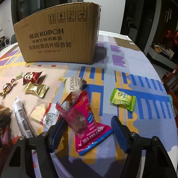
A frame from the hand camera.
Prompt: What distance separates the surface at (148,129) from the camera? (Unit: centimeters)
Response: That's 10.8 centimeters.

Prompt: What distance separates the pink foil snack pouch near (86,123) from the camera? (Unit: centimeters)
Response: That's 9.5 centimeters.

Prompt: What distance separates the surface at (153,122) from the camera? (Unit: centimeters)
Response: That's 11.5 centimeters.

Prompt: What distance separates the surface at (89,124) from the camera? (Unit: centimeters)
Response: That's 9.6 centimeters.

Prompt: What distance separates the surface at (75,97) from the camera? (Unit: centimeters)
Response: That's 11.8 centimeters.

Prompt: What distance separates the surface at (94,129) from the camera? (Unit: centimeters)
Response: That's 9.6 centimeters.

